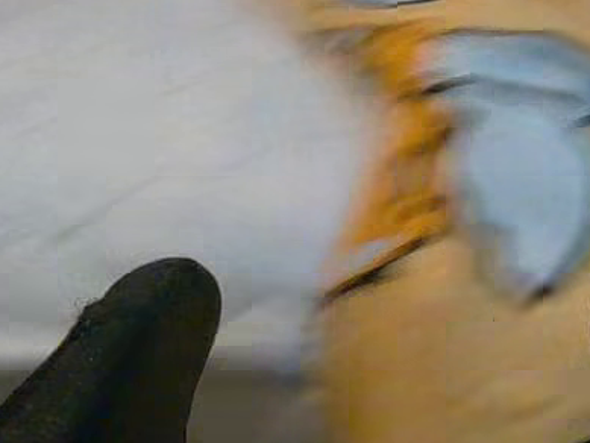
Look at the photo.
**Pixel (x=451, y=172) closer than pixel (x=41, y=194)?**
yep

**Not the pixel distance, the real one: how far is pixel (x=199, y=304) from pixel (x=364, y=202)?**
30.7cm

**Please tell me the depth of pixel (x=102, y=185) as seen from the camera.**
48.3cm

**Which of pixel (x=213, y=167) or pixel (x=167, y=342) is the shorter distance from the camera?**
pixel (x=167, y=342)

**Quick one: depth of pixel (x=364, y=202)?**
39.4cm

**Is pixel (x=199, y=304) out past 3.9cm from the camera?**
yep

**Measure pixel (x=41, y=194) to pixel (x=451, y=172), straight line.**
32.2cm

